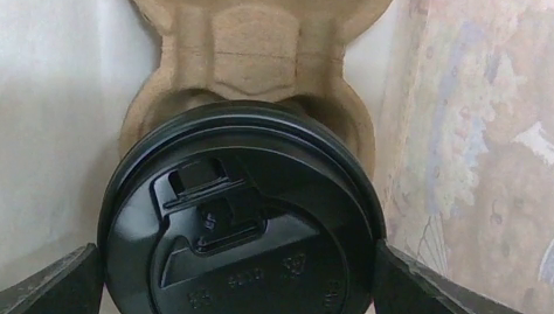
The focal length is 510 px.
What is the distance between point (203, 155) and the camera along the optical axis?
134mm

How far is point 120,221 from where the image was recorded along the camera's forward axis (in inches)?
5.29

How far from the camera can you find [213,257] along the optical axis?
0.141 meters

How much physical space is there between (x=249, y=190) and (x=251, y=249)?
0.017m

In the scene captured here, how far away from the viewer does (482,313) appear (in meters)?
0.093

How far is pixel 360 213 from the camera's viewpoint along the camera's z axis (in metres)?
0.145

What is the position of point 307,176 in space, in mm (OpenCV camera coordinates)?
(8, 6, 139)

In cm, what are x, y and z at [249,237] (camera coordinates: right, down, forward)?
(-0.8, 2.3, 14.1)

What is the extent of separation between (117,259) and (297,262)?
51 millimetres

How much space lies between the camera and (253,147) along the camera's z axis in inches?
5.34

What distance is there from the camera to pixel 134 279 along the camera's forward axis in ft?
0.459

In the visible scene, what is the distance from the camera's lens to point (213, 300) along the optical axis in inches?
5.69

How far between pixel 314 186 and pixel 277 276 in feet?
0.094

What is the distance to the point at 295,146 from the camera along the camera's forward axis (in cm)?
14.2

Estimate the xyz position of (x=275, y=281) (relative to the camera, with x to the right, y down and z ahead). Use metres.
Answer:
(-0.001, 0.037, 0.145)

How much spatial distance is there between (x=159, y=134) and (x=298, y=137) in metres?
0.039
